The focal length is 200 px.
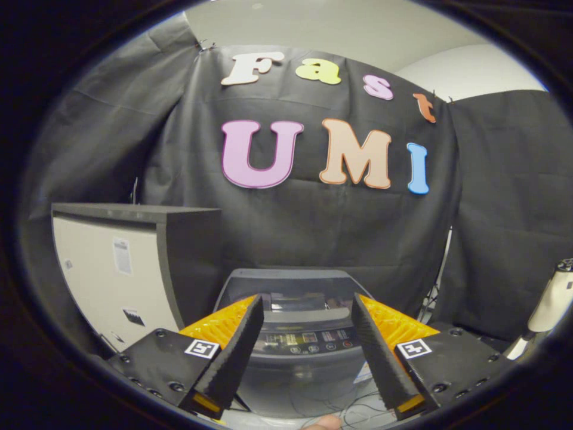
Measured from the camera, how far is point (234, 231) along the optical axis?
1.968 feet

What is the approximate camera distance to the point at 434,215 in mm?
700

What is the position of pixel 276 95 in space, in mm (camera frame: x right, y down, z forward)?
(-54, -488, 579)

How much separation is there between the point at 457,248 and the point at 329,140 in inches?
36.23

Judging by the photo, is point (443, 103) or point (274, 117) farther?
point (443, 103)

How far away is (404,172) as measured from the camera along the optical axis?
688 millimetres

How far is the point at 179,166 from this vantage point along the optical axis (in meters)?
0.566

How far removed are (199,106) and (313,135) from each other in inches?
17.57

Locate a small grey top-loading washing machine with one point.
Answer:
(297, 383)

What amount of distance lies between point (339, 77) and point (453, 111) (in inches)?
30.59

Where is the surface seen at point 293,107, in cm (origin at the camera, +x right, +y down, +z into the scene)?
(1.1, -43.1, 58.7)

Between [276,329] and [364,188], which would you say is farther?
[364,188]

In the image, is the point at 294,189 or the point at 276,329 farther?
the point at 294,189

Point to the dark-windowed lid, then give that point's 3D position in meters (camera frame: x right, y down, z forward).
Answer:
(295,285), at (0.020, 0.211, 0.481)

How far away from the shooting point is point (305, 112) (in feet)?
1.947

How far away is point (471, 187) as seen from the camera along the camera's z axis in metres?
0.665

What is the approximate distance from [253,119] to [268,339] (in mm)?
695

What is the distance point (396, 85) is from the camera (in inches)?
25.54

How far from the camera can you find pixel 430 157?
703mm
